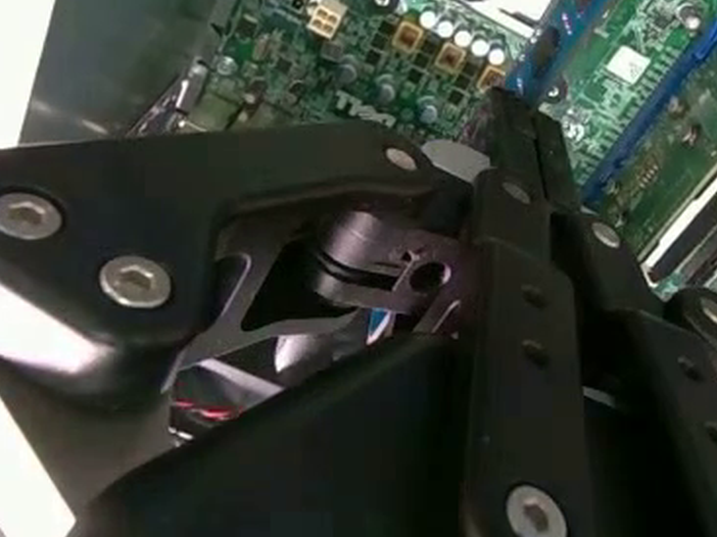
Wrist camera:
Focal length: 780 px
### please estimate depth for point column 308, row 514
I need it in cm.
6.7 cm

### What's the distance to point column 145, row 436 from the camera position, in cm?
7.9 cm

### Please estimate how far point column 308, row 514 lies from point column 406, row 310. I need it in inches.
2.2 in

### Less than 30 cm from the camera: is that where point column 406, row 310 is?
Yes

